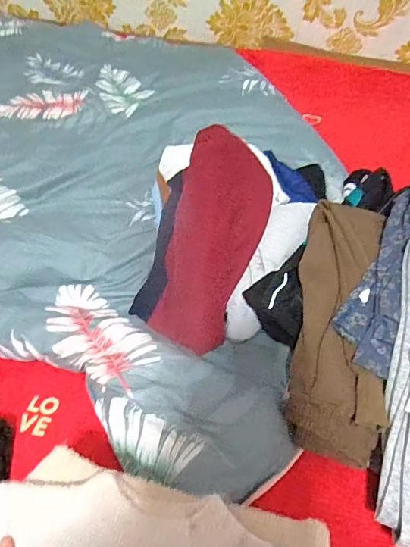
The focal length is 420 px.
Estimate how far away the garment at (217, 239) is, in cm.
73.9
